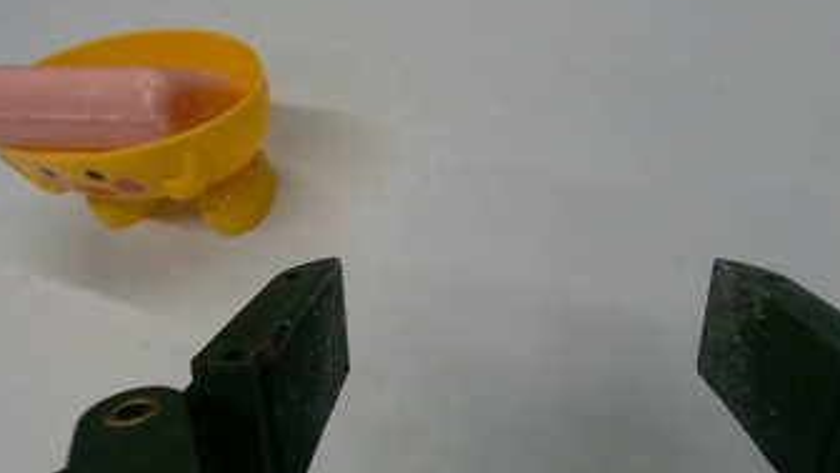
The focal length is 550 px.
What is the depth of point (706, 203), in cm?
20.2
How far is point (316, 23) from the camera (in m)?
0.317
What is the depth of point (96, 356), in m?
0.207
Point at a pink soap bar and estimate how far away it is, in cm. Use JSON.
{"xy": [43, 106], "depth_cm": 18.4}
